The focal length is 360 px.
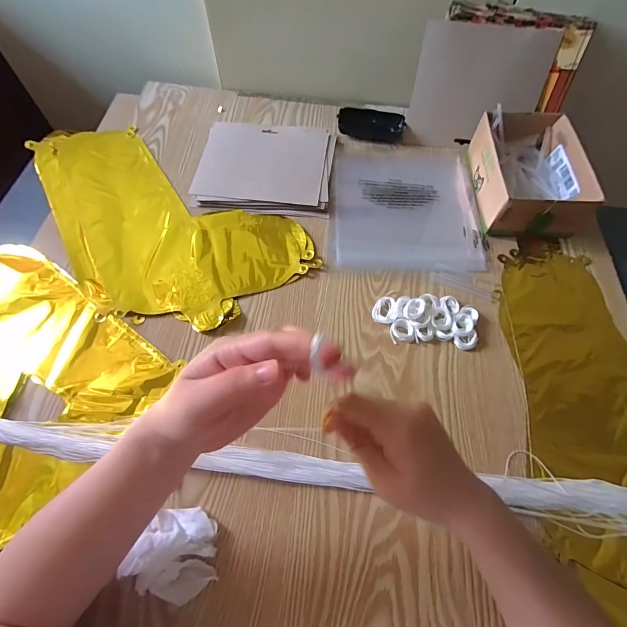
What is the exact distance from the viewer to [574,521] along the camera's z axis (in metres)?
0.354

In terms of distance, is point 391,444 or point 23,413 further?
point 23,413

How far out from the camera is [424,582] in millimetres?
330

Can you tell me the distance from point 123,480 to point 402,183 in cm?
52.8

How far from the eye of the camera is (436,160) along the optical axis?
0.603 m

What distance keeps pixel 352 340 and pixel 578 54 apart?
54.8 cm

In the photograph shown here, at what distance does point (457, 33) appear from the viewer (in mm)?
529

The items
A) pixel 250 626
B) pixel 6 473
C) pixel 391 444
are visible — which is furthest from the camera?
pixel 6 473

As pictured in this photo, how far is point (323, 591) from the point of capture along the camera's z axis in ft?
1.064

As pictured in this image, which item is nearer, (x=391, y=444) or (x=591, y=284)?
(x=391, y=444)

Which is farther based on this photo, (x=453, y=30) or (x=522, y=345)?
(x=453, y=30)

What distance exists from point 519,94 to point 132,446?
2.313 ft

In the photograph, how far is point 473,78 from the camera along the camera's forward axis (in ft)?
1.854

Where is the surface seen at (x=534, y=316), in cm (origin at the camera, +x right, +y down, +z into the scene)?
(28.0, 0.4, 46.0)

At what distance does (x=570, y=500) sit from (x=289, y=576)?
0.280m

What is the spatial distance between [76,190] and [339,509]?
56.2 cm

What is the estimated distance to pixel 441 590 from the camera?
0.327m

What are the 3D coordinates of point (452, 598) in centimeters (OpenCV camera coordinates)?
(12.4, 25.4, 32.4)

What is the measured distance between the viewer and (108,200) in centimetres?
54.2

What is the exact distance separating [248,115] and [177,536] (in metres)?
0.641

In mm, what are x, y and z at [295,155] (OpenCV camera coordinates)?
(-30, -258, 591)

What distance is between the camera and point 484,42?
53.6 cm

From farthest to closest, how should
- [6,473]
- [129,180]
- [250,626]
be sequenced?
[129,180] > [6,473] > [250,626]
